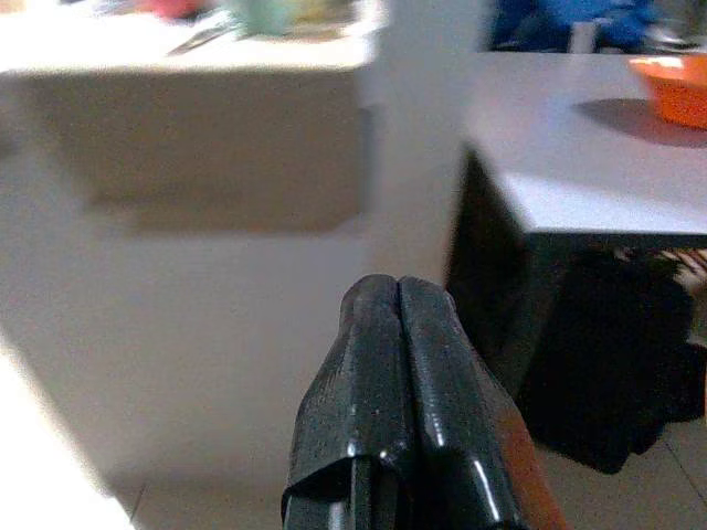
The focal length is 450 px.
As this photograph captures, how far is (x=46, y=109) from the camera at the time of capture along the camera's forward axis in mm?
385

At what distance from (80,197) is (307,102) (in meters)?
0.248

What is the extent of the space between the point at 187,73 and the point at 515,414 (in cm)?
39.5

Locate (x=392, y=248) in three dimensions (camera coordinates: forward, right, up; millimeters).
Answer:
(505, 38, 17)

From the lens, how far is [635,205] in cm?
37.5

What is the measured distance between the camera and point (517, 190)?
38.6cm

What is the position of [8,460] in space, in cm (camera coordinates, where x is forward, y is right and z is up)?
(87.2, -68.6, -38.5)

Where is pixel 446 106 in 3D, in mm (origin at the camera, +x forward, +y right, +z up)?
(408, 80, 144)

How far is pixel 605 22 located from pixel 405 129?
2.449 ft

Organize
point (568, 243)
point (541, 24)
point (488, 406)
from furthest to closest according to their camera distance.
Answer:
point (541, 24) > point (568, 243) > point (488, 406)

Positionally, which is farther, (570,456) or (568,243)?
(570,456)

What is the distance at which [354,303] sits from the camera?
0.085 metres

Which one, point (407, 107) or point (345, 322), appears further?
point (407, 107)

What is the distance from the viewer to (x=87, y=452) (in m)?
0.785

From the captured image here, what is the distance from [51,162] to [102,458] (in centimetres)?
61.1

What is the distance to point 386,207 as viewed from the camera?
0.468 metres

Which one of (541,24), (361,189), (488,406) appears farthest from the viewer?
(541,24)

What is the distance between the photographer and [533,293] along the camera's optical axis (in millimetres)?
420

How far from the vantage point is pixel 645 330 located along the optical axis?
911mm

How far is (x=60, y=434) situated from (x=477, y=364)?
0.901 meters

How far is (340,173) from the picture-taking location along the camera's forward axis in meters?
0.437

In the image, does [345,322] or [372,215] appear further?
[372,215]

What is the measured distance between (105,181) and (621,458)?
0.988 meters
